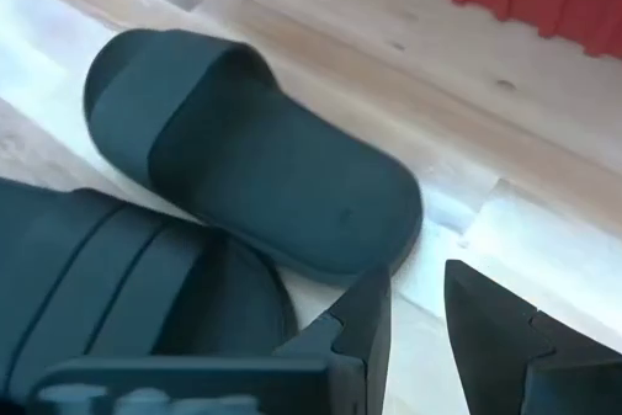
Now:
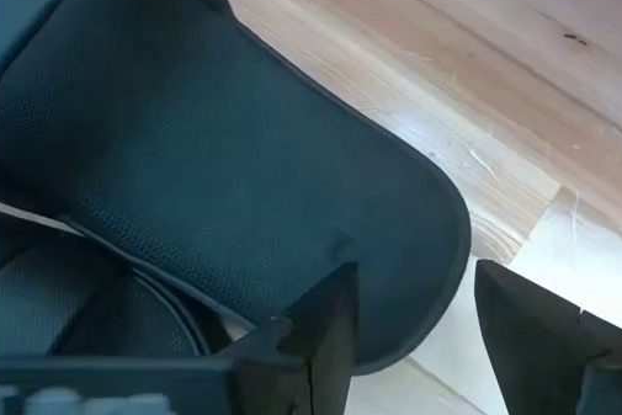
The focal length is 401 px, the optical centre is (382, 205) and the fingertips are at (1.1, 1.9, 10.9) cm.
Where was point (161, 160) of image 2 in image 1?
[239, 176]
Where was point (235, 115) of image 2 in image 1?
[284, 148]
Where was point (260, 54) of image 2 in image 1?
[298, 111]
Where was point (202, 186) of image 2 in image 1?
[264, 190]
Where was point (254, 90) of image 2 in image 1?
[295, 133]
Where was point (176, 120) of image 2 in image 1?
[248, 152]
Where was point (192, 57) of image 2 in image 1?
[257, 116]
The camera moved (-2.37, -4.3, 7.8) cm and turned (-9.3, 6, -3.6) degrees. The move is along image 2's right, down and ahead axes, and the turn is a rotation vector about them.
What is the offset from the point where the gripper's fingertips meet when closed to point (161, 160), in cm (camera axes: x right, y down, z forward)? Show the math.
Same point in image 1: (239, 176)
Lens distortion: small
With the camera's turn undone = (239, 176) rotated by (9.3, -6, 3.6) degrees = (189, 95)
Disparity in y = 95 - 160 = -65 px
Pixels from centre = 95 - 205 = -110 px
Depth = (focal length × move down - pixels from centre × move ahead) / disparity = (401 × (-4.3) - (-110) × 7.8) / (-65) = (-1724.3 - (-858)) / (-65) = -866.3 / (-65) = 13.3 cm
Right of the camera = (x - centre x) × depth / focal length = (161 - 382) × 13.3 / 401 = -7.3 cm
Down from the camera = (y - centre y) × depth / focal length = (160 - 205) × 13.3 / 401 = -1.5 cm
Offset = (right, down, depth) - fingertips = (-7.3, -1.5, 13.3) - (1.1, 1.9, 10.9) = (-8.4, -3.4, 2.4) cm
Is that point where the fingertips would close? no
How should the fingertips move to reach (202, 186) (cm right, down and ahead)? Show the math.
Same point in image 1: (264, 190)
Lens distortion: small
With the camera's turn undone = (264, 190) rotated by (9.3, -6, 3.6) degrees = (217, 113)
Disparity in y = 113 - 186 = -73 px
Pixels from centre = 113 - 205 = -92 px
Depth = (focal length × move down - pixels from centre × move ahead) / disparity = (401 × (-4.3) - (-92) × 7.8) / (-73) = (-1724.3 - (-717.6)) / (-73) = -1006.7 / (-73) = 13.8 cm
Right of the camera = (x - centre x) × depth / focal length = (202 - 382) × 13.8 / 401 = -6.2 cm
Down from the camera = (y - centre y) × depth / focal length = (186 - 205) × 13.8 / 401 = -0.7 cm
Offset = (right, down, depth) - fingertips = (-6.2, -0.7, 13.8) - (1.1, 1.9, 10.9) = (-7.3, -2.6, 2.9) cm
Is that point where the fingertips would close? no
